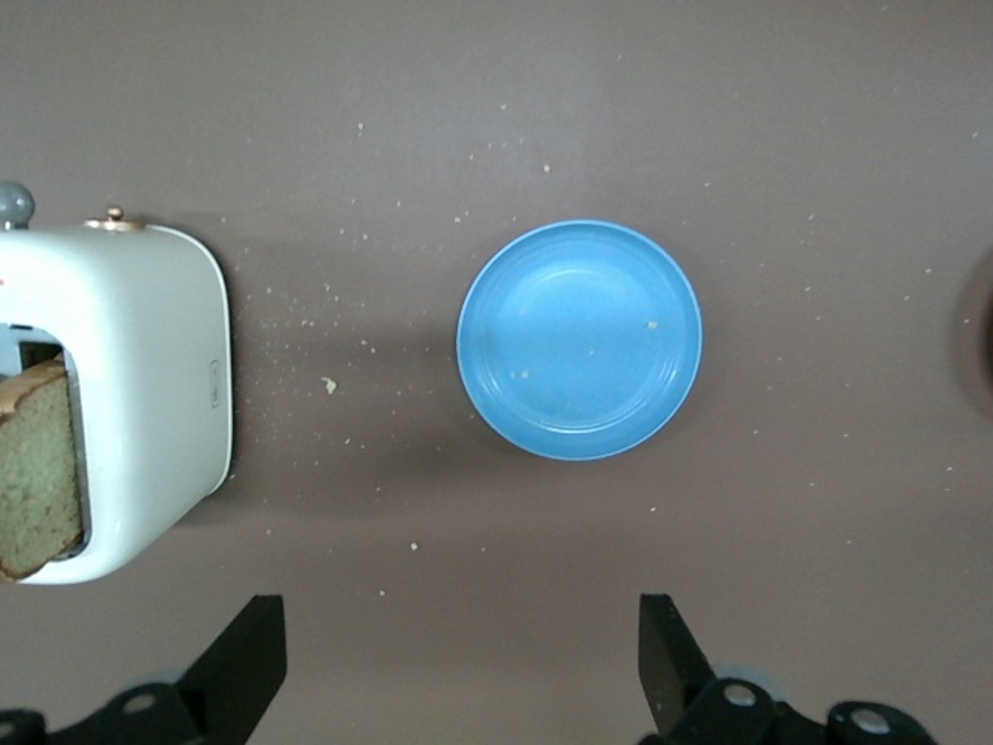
camera image wise should i go up or down to be aiming at the blue plate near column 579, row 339
Answer:
up
The gripper needs to line up with the tan bread slice; what side-to-side move does that take? In inches, please. Roughly is fine.
Answer:
left by 10
Given the gripper's current pointing direction, how far ahead of the fingertips is the blue plate? In inches, please. Roughly is fine. Number only.
Answer:
14
Distance the end effector must still advance to draw level with the tan bread slice? In inches, please. Roughly is fine. Number only.
Answer:
7
Right or left: which way to slide the gripper toward the blue plate?
Answer:
right
